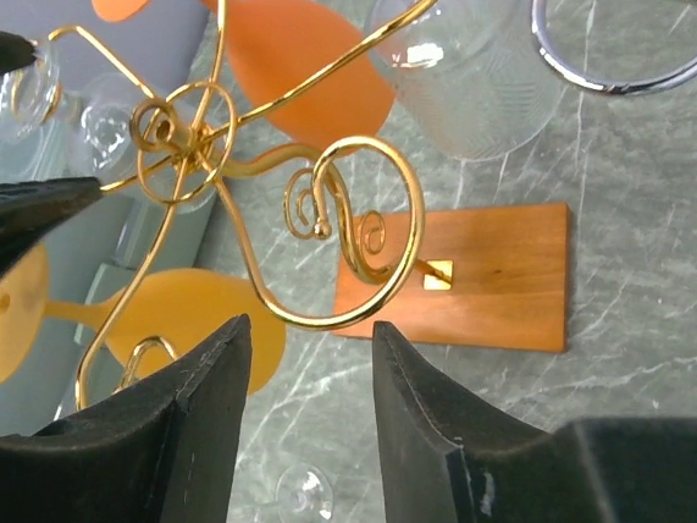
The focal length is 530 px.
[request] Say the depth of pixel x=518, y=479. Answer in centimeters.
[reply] 4.2
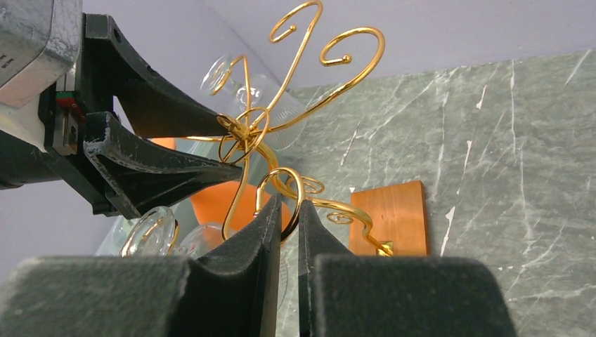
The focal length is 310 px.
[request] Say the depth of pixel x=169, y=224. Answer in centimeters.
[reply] 21.0
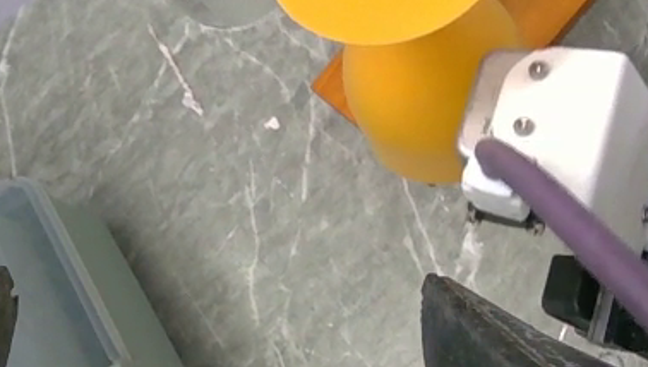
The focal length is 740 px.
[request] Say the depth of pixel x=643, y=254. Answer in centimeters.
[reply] 24.9
